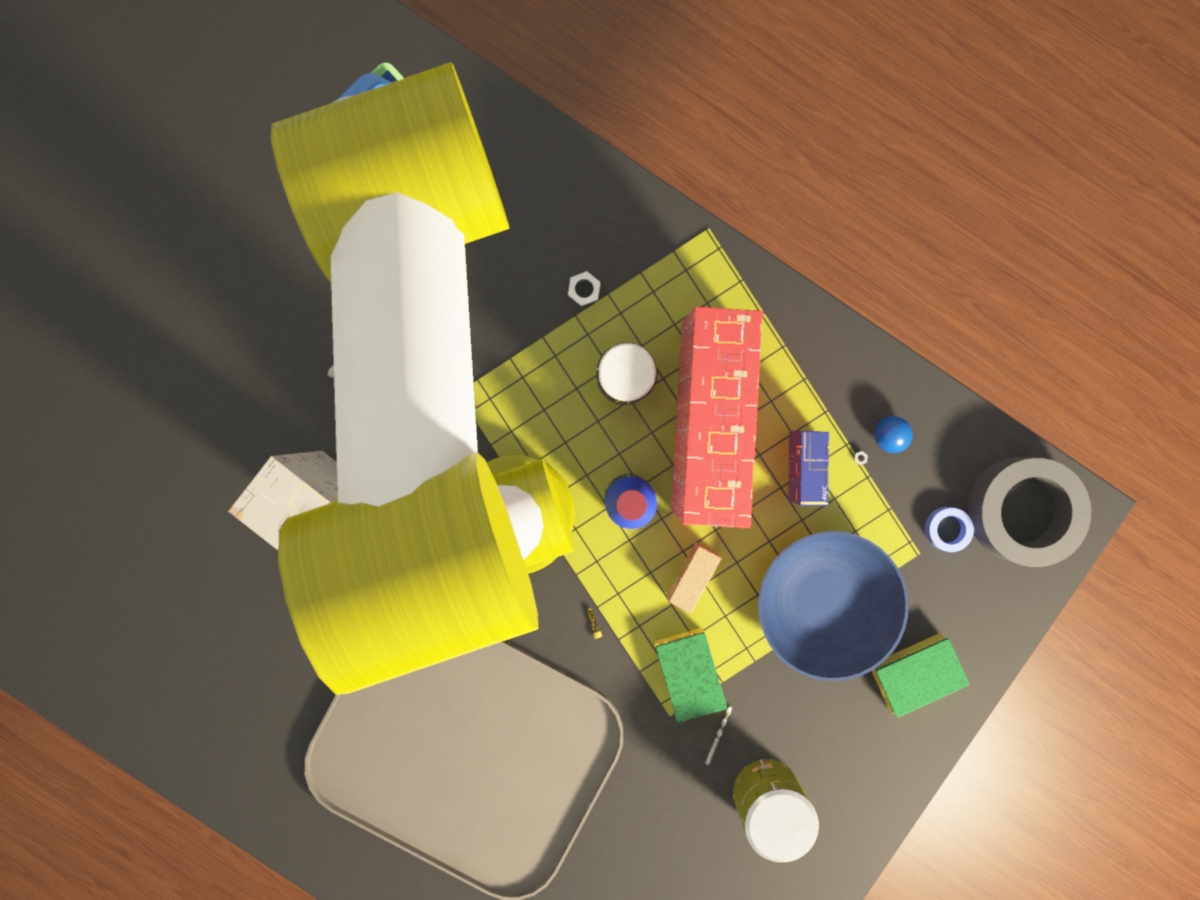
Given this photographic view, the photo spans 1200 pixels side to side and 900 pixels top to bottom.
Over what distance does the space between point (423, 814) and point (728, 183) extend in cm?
127.0

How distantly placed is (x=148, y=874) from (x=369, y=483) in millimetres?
1832

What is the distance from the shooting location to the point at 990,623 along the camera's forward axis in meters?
1.23

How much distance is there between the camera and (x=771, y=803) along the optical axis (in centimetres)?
112.3

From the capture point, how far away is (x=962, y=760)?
6.751 ft

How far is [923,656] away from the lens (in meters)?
1.20

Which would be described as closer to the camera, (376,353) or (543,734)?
(376,353)

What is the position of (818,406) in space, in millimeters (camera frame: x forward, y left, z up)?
(1220, -239, 48)

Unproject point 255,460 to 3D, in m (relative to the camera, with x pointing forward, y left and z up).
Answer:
(1.224, 0.378, -0.012)

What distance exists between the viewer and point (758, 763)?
121.7cm

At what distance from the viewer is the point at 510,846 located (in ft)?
4.04

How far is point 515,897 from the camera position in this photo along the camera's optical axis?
4.002 ft

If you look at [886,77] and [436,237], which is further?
[886,77]

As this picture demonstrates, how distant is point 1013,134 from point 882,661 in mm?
1250

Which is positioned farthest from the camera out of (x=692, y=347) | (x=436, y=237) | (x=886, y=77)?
(x=886, y=77)

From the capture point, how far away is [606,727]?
122.8cm

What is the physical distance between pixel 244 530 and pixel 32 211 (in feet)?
1.37
